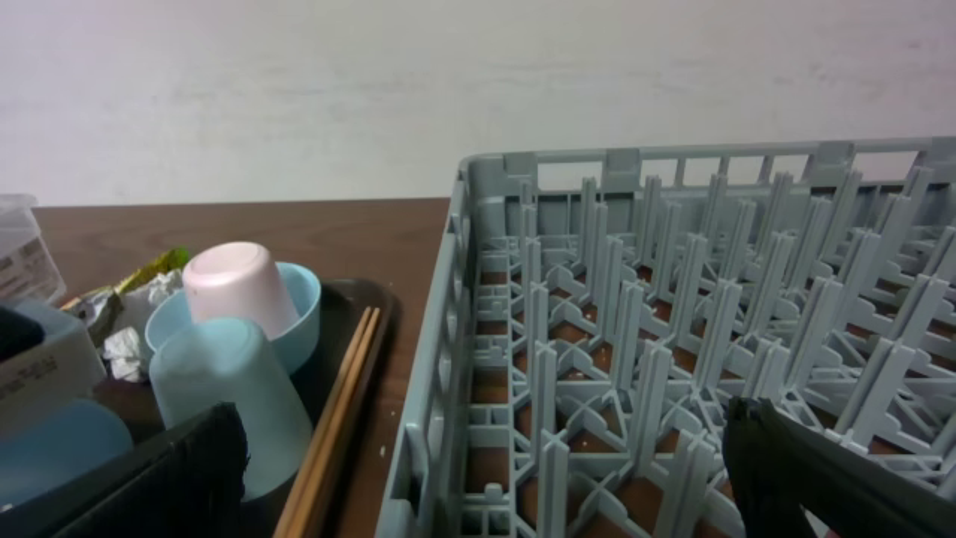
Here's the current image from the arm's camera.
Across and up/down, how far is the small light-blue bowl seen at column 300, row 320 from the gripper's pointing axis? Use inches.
4.9 to the left, then 4.1 down

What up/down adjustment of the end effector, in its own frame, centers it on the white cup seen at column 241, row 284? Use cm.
6.8 down

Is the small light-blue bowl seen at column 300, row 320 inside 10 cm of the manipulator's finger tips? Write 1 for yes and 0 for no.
0

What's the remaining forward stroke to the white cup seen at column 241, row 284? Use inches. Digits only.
8.1

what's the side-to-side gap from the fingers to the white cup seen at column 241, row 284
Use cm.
15.1 to the left

